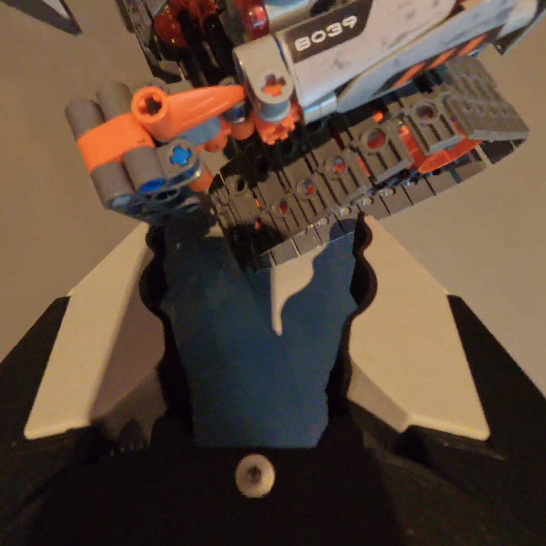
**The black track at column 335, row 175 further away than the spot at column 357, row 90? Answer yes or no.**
Yes.

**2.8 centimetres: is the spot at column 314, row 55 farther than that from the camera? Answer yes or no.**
Yes.

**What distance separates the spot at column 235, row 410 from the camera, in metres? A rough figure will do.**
Depth: 0.16 metres.

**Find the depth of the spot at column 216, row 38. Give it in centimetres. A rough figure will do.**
The spot at column 216, row 38 sits about 12 centimetres away.

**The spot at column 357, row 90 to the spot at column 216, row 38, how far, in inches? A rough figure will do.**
My estimate is 3 inches.

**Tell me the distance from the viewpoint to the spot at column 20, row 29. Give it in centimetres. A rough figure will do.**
I'd estimate 18 centimetres.

